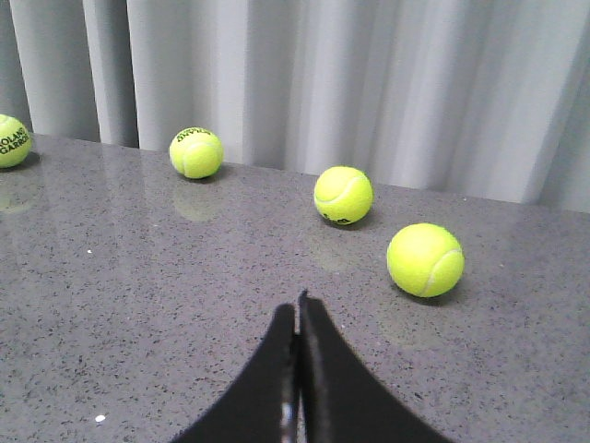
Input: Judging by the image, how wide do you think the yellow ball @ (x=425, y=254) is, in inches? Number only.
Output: 2.6
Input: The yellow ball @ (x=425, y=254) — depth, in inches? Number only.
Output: 15.4
